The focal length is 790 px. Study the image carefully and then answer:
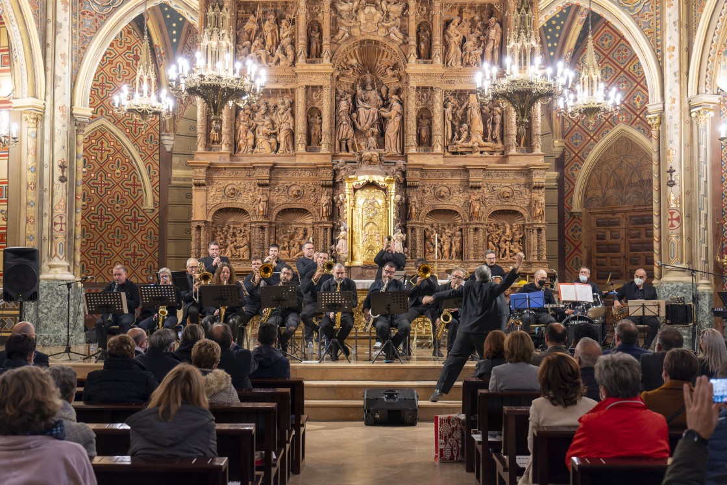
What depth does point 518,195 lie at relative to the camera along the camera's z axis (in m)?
14.6

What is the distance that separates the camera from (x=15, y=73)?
12.8m

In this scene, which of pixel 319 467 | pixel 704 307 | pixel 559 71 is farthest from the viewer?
pixel 704 307

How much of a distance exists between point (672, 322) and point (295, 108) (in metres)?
7.60

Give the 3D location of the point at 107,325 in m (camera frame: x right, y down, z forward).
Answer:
(-3.44, 1.12, 10.64)

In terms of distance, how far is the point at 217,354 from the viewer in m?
5.00

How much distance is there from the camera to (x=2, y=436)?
2.67 meters

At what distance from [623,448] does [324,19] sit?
12515 mm

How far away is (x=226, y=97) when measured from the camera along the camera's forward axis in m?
10.1

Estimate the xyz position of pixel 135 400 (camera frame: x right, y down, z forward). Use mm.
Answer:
(-1474, 1024, 5113)

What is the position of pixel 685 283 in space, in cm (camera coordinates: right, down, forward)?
(535, 68, 1313)

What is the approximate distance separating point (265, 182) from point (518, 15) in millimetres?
5989

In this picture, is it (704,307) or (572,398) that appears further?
(704,307)

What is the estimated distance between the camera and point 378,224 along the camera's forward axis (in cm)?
1423

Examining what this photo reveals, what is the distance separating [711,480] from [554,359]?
55.1 inches

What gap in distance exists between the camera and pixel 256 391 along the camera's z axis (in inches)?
230

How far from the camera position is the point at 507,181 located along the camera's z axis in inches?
575

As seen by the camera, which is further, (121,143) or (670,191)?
(121,143)

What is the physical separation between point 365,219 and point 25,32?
21.0 ft

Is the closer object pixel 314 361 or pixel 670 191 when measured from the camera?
pixel 314 361

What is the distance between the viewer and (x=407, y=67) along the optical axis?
1466 cm

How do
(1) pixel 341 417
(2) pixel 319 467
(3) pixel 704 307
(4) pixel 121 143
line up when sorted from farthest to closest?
1. (4) pixel 121 143
2. (3) pixel 704 307
3. (1) pixel 341 417
4. (2) pixel 319 467

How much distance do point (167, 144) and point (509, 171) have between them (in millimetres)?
8102
